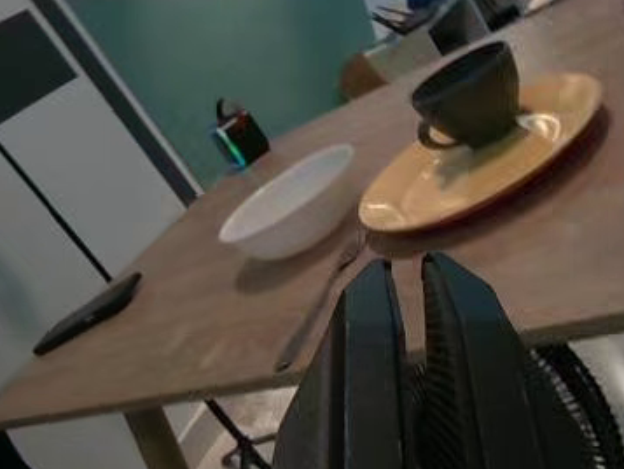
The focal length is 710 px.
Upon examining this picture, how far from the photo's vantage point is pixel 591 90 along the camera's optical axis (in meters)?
0.536

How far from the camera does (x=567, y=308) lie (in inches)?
14.99

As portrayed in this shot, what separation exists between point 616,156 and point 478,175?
10.8 cm

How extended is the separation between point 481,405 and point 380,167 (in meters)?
0.700

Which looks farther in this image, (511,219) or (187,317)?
(187,317)

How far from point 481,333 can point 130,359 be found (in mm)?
684

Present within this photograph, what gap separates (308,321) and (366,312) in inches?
18.41

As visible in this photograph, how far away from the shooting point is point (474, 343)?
83 mm

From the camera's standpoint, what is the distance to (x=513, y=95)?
0.572m

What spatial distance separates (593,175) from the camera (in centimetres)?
47.8

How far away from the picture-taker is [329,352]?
85 millimetres

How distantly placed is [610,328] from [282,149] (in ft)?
2.602

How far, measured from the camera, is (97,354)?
804mm

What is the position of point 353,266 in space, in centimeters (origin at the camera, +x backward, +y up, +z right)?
(-58.3, -2.6, 3.4)

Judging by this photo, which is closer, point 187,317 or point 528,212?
point 528,212

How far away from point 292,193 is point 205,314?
0.154m

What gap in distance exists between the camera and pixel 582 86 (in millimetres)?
552

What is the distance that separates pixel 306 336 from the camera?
1.744ft

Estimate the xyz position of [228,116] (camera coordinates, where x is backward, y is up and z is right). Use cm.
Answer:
(-113.0, 18.8, -13.3)

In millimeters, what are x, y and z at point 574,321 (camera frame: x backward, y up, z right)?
(-372, -45, 137)
